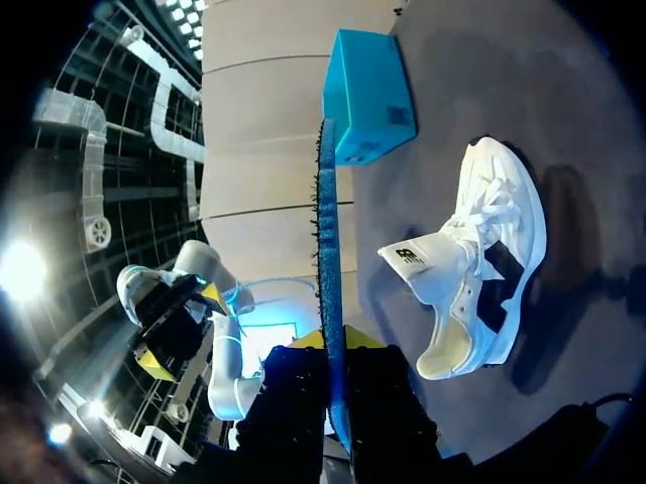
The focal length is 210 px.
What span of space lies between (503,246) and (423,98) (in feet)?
1.068

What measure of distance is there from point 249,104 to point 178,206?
177.14 inches

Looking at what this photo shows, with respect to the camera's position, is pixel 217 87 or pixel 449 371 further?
pixel 217 87

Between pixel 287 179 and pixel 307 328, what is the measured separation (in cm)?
149.9

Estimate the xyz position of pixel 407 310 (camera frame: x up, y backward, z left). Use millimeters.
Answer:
(-163, -519, -183)

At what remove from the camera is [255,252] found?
1.832 metres

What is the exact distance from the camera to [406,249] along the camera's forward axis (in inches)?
6.83

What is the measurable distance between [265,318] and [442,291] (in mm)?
2199

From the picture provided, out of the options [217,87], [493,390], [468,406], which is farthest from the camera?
[217,87]

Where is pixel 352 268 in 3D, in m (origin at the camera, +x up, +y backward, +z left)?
(-0.209, -2.124, -0.155)

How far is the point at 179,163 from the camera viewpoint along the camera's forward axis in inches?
158.47

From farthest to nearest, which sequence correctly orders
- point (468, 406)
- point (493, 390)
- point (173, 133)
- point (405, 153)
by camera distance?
point (173, 133)
point (405, 153)
point (468, 406)
point (493, 390)

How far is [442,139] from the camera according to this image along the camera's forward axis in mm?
297

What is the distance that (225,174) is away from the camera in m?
1.581

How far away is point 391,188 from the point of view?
21.44 inches

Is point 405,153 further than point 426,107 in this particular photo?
Yes

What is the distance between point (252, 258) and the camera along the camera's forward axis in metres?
1.863

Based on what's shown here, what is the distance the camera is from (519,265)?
0.154 metres

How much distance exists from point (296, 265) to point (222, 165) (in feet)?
3.807

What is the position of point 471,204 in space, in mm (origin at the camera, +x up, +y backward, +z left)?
(41, -169, -127)

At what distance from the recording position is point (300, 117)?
1.581m

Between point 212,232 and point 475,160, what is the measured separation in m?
1.931

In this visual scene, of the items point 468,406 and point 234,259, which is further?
point 234,259
